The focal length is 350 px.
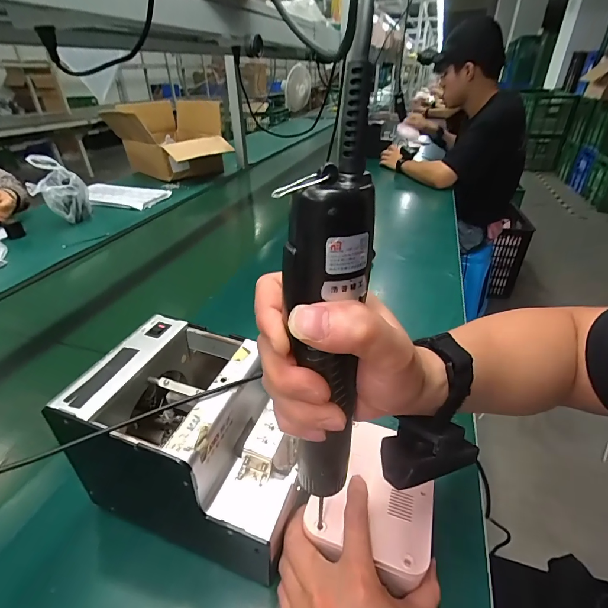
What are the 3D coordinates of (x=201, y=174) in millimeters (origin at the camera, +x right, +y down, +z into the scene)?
(-397, -503, 1375)

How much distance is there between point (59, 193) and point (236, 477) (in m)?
0.97

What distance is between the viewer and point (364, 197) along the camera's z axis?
0.15 metres

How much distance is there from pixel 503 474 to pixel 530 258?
1.45 m

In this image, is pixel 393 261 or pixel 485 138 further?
pixel 485 138

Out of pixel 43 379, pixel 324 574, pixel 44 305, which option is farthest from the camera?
pixel 44 305

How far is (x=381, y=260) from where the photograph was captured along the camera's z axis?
0.77 m

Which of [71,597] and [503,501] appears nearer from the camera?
[71,597]

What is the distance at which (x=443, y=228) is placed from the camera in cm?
89.3

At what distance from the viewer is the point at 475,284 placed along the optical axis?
4.899 ft

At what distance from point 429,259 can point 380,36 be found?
1.45 m

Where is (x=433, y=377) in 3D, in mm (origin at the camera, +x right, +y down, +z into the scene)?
(80, 45, 219)

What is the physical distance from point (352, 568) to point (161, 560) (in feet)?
0.56

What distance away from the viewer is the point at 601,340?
292mm

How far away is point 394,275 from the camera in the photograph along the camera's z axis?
73.1cm

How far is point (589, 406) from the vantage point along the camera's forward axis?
313 mm

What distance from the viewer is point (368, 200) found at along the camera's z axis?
5.84 inches

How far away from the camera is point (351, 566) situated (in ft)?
0.77

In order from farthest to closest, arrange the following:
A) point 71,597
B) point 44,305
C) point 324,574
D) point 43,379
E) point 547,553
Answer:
point 44,305 → point 547,553 → point 43,379 → point 71,597 → point 324,574

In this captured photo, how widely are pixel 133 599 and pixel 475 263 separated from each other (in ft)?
4.91

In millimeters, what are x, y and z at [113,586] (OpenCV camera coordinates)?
(-154, 228, 284)

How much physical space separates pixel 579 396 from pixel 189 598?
0.37 metres

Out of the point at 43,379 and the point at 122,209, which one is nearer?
the point at 43,379
